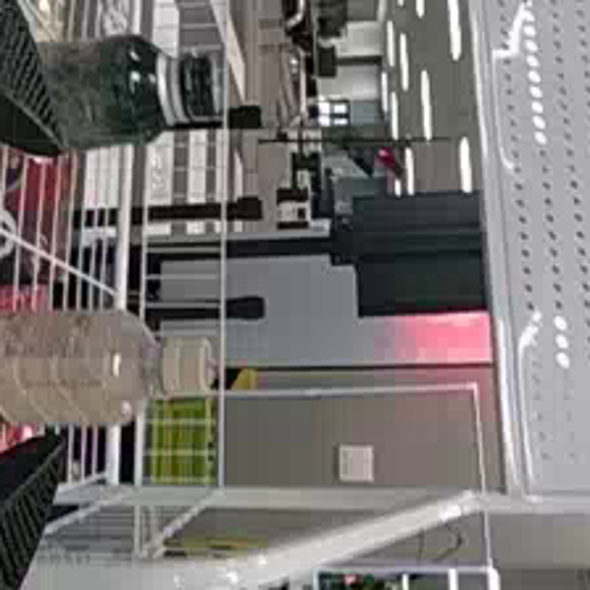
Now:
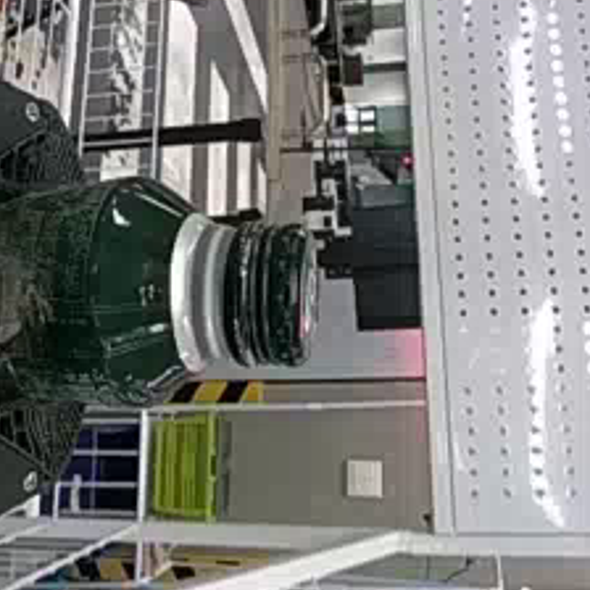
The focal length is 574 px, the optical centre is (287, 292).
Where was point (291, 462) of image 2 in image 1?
[283, 448]
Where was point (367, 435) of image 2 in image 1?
[359, 422]
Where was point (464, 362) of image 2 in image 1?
[531, 334]
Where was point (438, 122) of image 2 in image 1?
[502, 108]
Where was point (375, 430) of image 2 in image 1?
[366, 416]
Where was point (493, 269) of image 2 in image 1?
[556, 248]
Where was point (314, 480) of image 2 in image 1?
[306, 465]
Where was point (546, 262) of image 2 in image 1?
out of view
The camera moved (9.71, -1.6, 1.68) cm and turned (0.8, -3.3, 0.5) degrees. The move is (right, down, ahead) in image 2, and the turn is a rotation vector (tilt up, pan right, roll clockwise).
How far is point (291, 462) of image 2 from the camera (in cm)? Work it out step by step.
Same point in image 1: (283, 448)
Lens distortion: small
With the camera's turn undone = (283, 448) rotated by (-0.8, 3.3, -0.5) degrees = (318, 457)
Disparity in x = 318 - 291 = 27 px
Pixels from centre = 318 - 287 = 31 px
Depth = (focal length * move right - pixels from centre * move ahead) / disparity = (574 * 9.71 - 31 * 1.68) / 27 = (5573.54 - 52.08) / 27 = 5521.46 / 27 = 204.5 cm
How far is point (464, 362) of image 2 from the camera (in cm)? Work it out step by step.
Same point in image 1: (531, 334)
Lens distortion: small
With the camera's turn undone = (531, 334) rotated by (-0.8, 3.3, -0.5) degrees = (572, 341)
Disparity in x = 572 - 464 = 108 px
Pixels from centre = 572 - 287 = 285 px
Depth = (focal length * move right - pixels from centre * move ahead) / disparity = (574 * 9.71 - 285 * 1.68) / 108 = (5573.54 - 478.8) / 108 = 5094.74 / 108 = 47.2 cm
